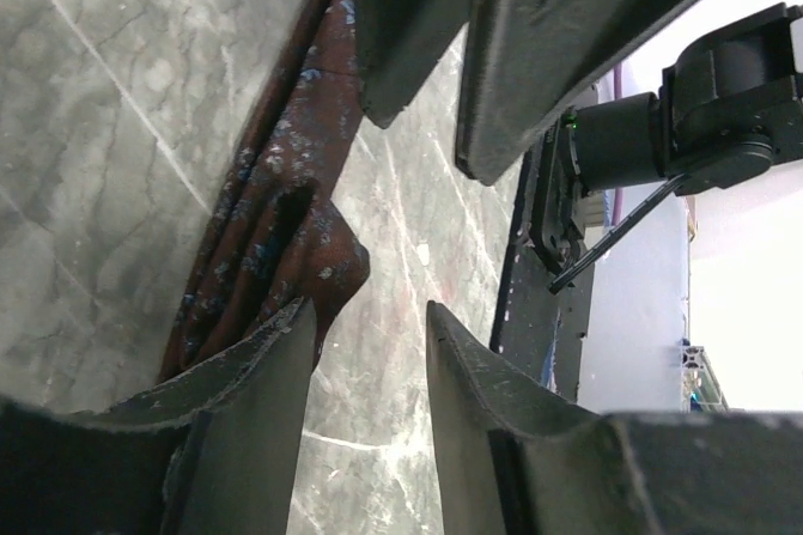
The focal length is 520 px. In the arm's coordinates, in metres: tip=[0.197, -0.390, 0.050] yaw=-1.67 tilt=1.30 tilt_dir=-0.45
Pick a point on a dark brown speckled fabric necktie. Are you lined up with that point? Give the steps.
Dark brown speckled fabric necktie: pixel (280, 254)
Spot straight below the gripper: (284, 319)
Gap right in the picture ≈ -0.015 m
Gap up in the picture ≈ 0.017 m
Picture right, in the arm's axes = (cos(yaw), sin(yaw)) = (cos(-1.67), sin(-1.67)) = (-0.099, -0.995)
Picture up, in the arm's axes = (-sin(yaw), cos(yaw)) = (0.995, -0.099)
Move = gap right * picture right + gap up * picture up = -0.015 * (-0.099, -0.995) + 0.017 * (0.995, -0.099) = (0.018, 0.013) m
Goal = tip + move = (0.197, -0.390) + (0.018, 0.013) = (0.215, -0.377) m
Distance to move = sqrt(0.018^2 + 0.013^2) = 0.022 m
Lined up (within 0.02 m)? 0.022 >= 0.02, so no
